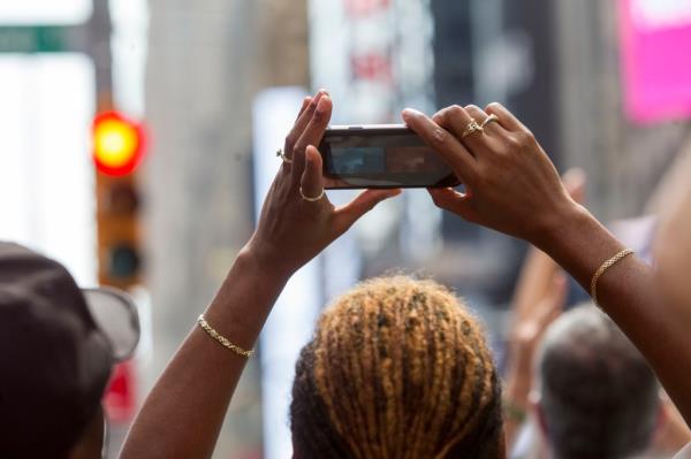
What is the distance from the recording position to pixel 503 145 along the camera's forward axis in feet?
7.36

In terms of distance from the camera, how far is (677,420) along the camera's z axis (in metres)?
3.76

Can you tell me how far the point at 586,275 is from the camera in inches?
88.8

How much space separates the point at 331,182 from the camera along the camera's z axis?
2.45 metres

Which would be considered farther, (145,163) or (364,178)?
(145,163)

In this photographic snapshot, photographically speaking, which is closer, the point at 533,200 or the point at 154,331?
the point at 533,200

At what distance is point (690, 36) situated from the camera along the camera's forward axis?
15.6 m

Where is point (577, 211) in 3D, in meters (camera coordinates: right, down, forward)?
(0.38, -0.03, 2.27)

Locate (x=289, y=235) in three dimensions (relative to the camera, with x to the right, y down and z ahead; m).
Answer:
(-0.10, 0.01, 2.47)

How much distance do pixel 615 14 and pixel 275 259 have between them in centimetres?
1801

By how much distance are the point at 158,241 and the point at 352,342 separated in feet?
37.4

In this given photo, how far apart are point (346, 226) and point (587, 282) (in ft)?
1.55

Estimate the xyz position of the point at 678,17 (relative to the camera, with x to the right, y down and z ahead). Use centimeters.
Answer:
(373, -237, 1570)

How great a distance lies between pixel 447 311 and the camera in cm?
228

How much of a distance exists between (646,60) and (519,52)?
21.5 meters

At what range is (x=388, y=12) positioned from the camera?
53.3 metres

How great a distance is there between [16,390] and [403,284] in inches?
26.2

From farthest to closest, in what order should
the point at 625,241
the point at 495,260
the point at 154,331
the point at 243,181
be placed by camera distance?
the point at 495,260
the point at 243,181
the point at 154,331
the point at 625,241

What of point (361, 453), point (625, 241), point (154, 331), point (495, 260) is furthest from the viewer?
point (495, 260)

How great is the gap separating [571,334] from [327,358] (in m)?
1.29

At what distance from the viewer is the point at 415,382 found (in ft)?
7.03

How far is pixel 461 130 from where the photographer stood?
225 cm

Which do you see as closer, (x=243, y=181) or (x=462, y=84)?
(x=243, y=181)
